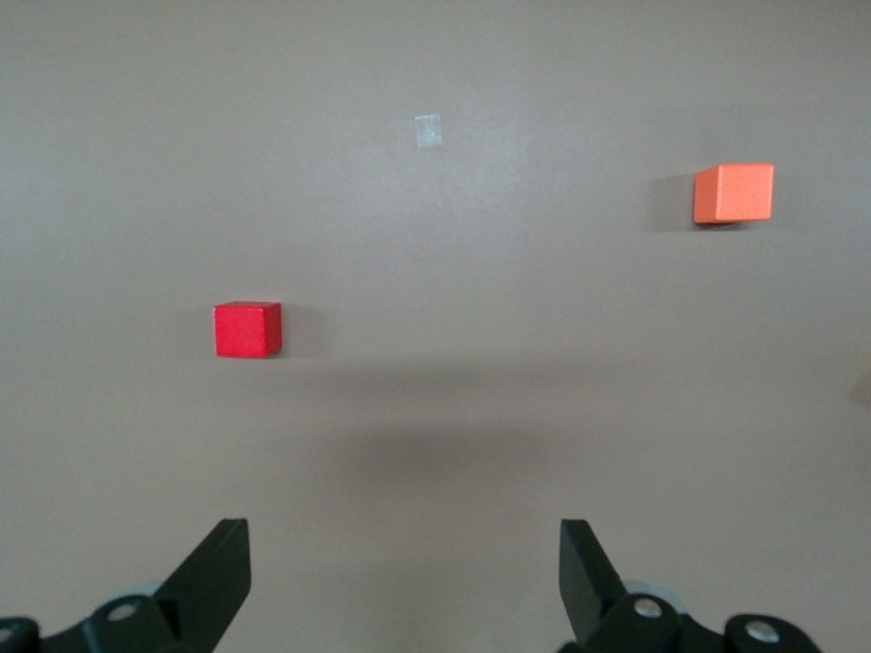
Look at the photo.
Scanning sideways across the image, starting from which edge, right or left, would the red block near (247, 325) turn up sooner?
Answer: left
Suppose the picture is drawn on a screen starting at its bottom row. Which shows up first, the orange cube near (732, 191) or the red block near (247, 325)?
Answer: the red block
Does the right side of the frame lie nearer to the orange cube near (732, 191) than the left side does?
Answer: yes
Hauling the red block near (247, 325) over to the orange cube near (732, 191), which side of the red block near (247, 325) is the leading side, left or right?
Answer: right
